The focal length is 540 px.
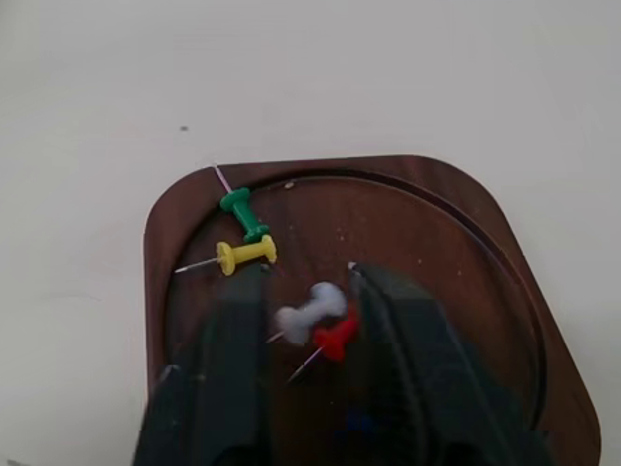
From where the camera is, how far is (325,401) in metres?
0.107

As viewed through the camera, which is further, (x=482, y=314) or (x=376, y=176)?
(x=376, y=176)

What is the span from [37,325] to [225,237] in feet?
0.164

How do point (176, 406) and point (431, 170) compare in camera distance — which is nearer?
point (176, 406)

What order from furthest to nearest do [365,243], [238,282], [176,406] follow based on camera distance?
1. [365,243]
2. [238,282]
3. [176,406]

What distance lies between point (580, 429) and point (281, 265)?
75 mm

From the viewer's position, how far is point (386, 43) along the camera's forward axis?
8.28 inches

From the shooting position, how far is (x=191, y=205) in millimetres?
139

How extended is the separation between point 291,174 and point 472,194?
0.052 meters

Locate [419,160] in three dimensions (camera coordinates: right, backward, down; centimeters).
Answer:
(3.1, -16.1, -2.1)

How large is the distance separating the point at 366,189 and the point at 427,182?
0.019 meters

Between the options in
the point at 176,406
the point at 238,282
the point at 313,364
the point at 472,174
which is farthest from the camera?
the point at 472,174

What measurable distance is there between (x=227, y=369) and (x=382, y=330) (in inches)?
0.95

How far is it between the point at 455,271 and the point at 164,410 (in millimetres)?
93

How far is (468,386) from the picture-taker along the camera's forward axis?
69 mm

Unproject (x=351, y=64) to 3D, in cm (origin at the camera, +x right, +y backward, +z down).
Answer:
(1.4, -19.9, -6.1)

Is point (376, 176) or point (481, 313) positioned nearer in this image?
point (481, 313)

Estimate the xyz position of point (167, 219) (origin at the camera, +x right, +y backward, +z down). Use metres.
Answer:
(-0.037, -0.136, -0.004)

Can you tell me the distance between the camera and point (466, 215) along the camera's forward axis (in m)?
0.150

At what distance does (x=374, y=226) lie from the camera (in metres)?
0.143

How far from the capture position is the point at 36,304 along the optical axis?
12.6 centimetres

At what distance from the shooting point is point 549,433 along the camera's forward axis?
0.119m

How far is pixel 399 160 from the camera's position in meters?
0.159
